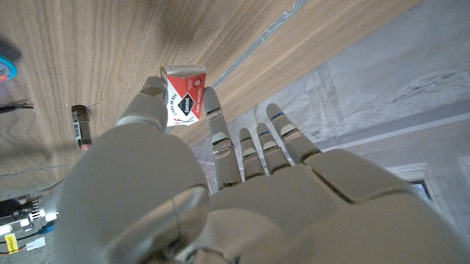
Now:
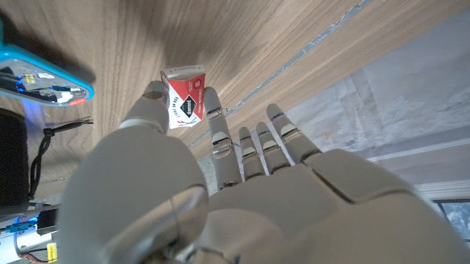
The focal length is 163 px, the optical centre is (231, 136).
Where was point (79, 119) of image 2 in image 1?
[14, 102]
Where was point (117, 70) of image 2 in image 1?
[47, 46]
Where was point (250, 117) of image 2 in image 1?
[223, 108]
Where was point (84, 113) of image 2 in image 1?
[19, 95]
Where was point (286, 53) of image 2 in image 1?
[243, 40]
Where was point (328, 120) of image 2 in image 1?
[297, 112]
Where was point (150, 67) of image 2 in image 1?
[89, 45]
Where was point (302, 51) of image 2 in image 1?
[260, 39]
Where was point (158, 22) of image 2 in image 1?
out of view
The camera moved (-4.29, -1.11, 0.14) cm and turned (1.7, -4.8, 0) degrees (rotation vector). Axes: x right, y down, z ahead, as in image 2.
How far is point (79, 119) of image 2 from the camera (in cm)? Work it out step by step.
Same point in image 1: (14, 102)
Lens distortion: small
With the camera's turn undone = (14, 102) rotated by (-1.7, 4.8, 0) degrees = (49, 110)
Shift in x = 49 - 79 = -30 px
Pixels from centre = 49 - 231 = -182 px
Depth = (focal length × move right - pixels from centre × move ahead) / shift = (163 × (-4.29) - (-182) × 0.14) / (-30) = (-699.27 - (-25.48)) / (-30) = -673.79 / (-30) = 22.5 cm
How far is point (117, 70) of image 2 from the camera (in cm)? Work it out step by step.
Same point in image 1: (47, 46)
Lens distortion: small, but non-square pixels can throw off triangulation
Depth ≈ 17.3 cm
